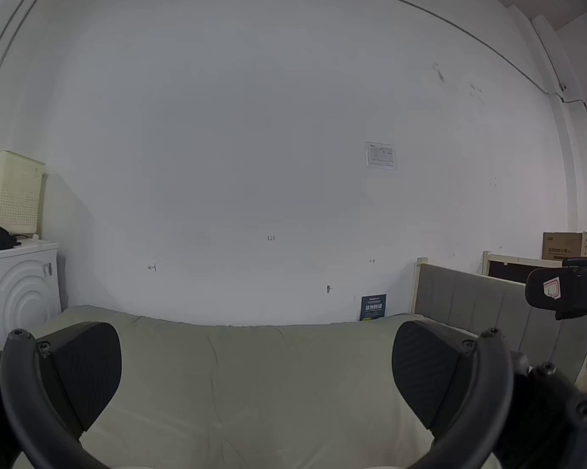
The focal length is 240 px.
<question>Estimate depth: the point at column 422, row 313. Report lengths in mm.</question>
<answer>1292</answer>
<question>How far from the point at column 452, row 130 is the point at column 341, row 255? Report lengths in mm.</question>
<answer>1348</answer>
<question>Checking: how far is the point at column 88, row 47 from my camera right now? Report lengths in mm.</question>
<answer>924</answer>
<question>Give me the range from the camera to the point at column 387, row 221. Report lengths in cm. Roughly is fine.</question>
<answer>142</answer>
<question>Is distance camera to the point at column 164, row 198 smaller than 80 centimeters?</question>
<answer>no</answer>
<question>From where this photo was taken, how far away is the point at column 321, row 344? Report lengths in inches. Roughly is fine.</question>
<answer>41</answer>
